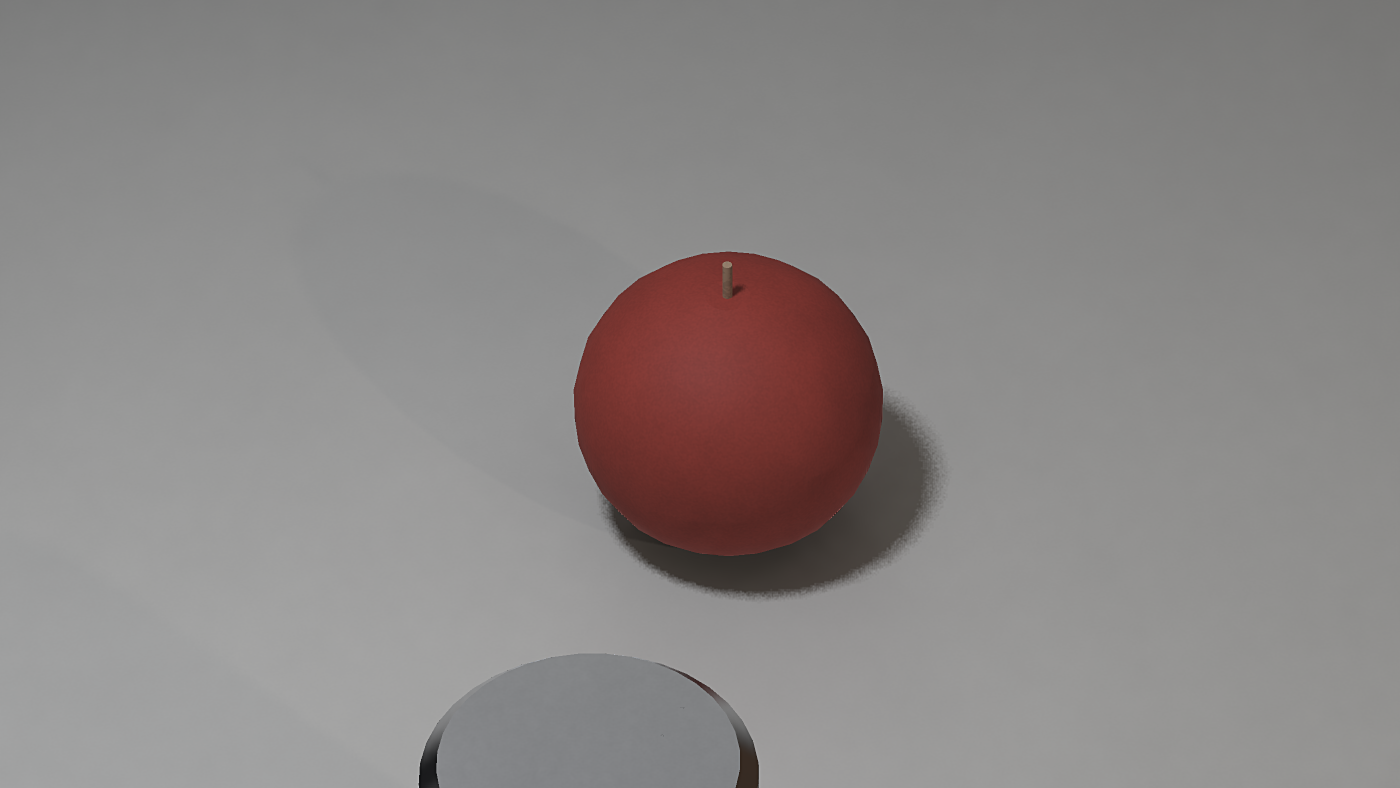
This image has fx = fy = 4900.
Input: Relative to the camera, is the spot at pixel x=1183, y=35 nearer than the spot at pixel x=705, y=499?
a) No
b) Yes
Output: a
Input: Range to the spot at pixel x=680, y=458?
a) 1.22m
b) 5.27m
c) 10.94m
d) 2.54m
Output: a
Input: What's the straight distance from the spot at pixel x=496, y=546 over to the spot at pixel x=705, y=499?
a) 0.04m
b) 0.02m
c) 0.14m
d) 0.07m
Output: d
